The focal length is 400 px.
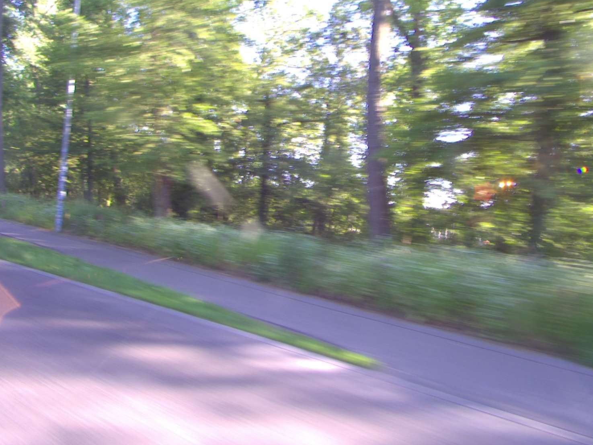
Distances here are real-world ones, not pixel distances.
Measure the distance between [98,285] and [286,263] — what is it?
3.75 meters

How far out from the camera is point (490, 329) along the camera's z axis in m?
6.38

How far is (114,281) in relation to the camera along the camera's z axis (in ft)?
24.9

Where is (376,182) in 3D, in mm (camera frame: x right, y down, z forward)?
(2603, -1252, 12930)

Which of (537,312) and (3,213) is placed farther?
(3,213)

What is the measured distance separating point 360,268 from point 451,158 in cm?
389

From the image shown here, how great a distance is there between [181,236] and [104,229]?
5.06 meters

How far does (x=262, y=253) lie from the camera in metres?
9.76

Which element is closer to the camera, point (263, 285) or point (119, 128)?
point (263, 285)

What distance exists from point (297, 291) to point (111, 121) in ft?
24.0

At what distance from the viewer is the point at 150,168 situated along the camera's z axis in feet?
38.0

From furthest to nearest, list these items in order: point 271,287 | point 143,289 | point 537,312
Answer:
point 271,287
point 143,289
point 537,312

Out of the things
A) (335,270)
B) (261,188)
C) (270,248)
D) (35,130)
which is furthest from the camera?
(35,130)

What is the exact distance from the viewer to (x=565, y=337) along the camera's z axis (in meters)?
5.82

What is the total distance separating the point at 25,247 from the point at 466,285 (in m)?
10.9

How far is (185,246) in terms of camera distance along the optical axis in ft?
35.1

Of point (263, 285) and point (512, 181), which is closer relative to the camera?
point (263, 285)

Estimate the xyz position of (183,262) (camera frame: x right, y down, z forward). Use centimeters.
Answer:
(-310, 108, 1090)

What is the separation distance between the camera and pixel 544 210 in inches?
421

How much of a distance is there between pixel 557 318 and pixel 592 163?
4900 mm

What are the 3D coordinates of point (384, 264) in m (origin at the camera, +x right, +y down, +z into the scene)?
(1.69, 0.79, 7.61)

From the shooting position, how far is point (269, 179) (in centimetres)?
1742

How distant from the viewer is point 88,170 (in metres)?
25.1
